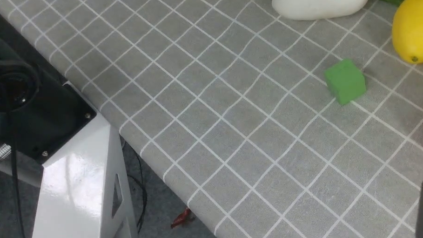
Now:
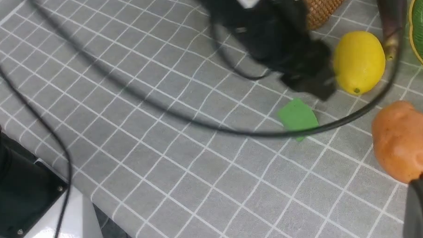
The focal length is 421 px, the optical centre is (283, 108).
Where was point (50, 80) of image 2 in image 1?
[85, 0]
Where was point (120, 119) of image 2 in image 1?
[156, 53]
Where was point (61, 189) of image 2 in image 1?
[88, 116]
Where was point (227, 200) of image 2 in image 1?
[260, 154]
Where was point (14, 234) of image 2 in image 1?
[39, 155]
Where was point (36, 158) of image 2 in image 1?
[64, 80]
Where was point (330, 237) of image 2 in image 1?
[364, 209]
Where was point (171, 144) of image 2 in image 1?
[207, 87]
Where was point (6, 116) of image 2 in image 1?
[37, 32]
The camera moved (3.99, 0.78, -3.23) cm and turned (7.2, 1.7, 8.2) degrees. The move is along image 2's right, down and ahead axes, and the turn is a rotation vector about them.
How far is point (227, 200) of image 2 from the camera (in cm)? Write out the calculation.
In image 1: (260, 154)
Lens distortion: small
Without the rotation = (260, 154) rotated by (-7.2, -1.7, -8.2) degrees = (258, 212)
Parallax in x = 258 - 227 = 31 px
Pixels from centre = 258 - 283 = -25 px
Depth = (focal length · move right - pixels from centre · move ahead) / parallax = (421 · 3.99 - (-25) · (-3.23)) / 31 = (1679.79 - 80.75) / 31 = 1599.04 / 31 = 51.6 cm
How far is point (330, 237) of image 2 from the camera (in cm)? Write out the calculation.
In image 1: (364, 209)
Lens distortion: small
Without the rotation = (364, 209) rotated by (-7.2, -1.7, -8.2) degrees = (372, 254)
Parallax in x = 372 - 330 = 42 px
Pixels from centre = 372 - 283 = 89 px
Depth = (focal length · move right - pixels from centre · move ahead) / parallax = (421 · 3.99 - 89 · (-3.23)) / 42 = (1679.79 - (-287.47)) / 42 = 1967.26 / 42 = 46.8 cm
